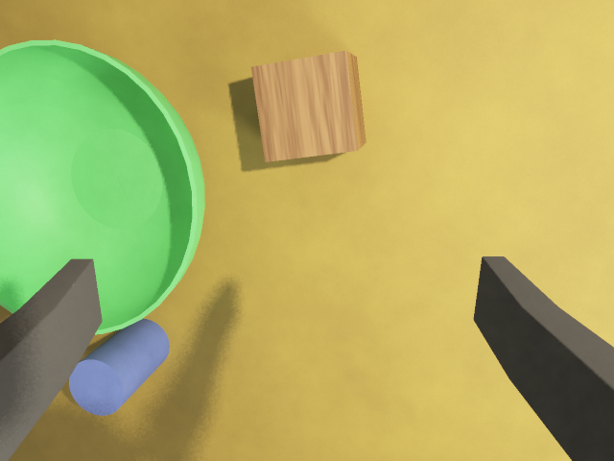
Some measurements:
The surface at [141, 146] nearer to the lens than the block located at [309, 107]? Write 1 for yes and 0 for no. 0
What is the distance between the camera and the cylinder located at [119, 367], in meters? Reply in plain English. The distance from the camera to the cylinder located at [119, 367] is 0.38 m.
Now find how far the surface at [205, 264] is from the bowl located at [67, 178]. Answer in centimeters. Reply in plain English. The vector from the bowl located at [67, 178] to the surface at [205, 264] has a length of 13 cm.
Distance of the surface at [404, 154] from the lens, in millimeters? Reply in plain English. The distance from the camera to the surface at [404, 154] is 382 mm.
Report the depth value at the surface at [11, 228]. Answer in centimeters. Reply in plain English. The surface at [11, 228] sits 41 cm from the camera.
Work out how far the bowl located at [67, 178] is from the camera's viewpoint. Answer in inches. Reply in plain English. The bowl located at [67, 178] appears at a camera distance of 17 in.
